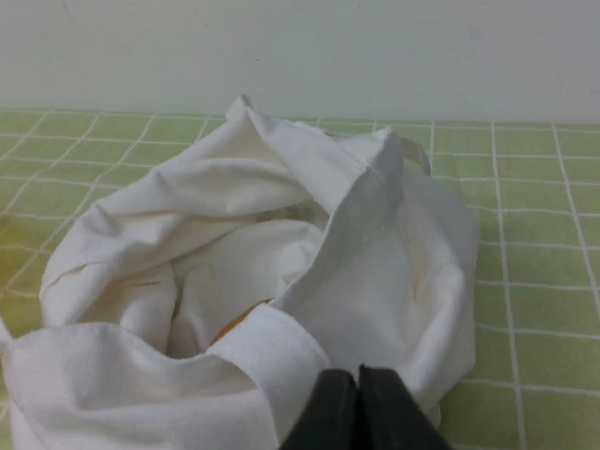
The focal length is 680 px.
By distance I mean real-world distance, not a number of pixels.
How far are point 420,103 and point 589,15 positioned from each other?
0.14 metres

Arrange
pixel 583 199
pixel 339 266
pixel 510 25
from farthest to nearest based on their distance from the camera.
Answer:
1. pixel 510 25
2. pixel 583 199
3. pixel 339 266

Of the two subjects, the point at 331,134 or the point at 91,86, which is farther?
the point at 91,86

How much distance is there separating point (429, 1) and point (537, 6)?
7.9 centimetres

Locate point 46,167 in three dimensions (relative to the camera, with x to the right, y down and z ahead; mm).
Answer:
(-197, -44, 546)

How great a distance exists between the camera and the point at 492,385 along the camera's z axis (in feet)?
1.05

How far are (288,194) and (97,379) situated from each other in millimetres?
187

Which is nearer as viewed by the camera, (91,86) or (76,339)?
(76,339)

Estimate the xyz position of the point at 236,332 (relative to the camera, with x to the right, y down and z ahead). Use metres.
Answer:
(-0.021, 0.036, 0.230)

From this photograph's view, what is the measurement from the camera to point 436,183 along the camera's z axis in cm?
33.5

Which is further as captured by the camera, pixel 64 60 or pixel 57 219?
pixel 64 60

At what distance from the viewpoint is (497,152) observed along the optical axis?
0.51m

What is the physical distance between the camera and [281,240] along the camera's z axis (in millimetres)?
407

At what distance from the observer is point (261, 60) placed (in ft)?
1.89

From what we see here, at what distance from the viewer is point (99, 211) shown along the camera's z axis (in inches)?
13.91

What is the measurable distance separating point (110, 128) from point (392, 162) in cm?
36.6

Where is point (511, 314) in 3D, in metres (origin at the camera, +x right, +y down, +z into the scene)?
(0.114, 0.048, 0.361)

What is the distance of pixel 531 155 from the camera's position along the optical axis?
1.658ft

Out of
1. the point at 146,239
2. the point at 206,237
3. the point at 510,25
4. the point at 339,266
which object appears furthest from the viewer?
the point at 510,25

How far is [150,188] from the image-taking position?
14.84 inches

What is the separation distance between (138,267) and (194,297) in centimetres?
3.7

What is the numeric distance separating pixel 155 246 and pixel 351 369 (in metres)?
0.14

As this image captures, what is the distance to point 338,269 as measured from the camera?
0.907 ft
